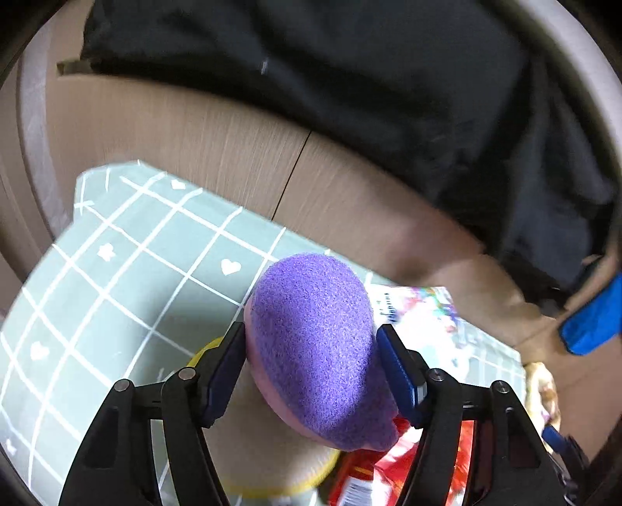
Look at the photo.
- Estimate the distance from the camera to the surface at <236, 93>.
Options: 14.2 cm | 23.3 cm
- 14.2 cm
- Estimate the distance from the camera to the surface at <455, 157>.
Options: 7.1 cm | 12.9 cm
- 12.9 cm
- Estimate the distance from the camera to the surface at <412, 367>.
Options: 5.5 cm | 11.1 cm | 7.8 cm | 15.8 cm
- 7.8 cm
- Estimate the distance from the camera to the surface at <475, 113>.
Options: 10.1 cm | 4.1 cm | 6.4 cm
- 10.1 cm
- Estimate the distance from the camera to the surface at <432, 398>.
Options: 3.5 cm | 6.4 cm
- 6.4 cm
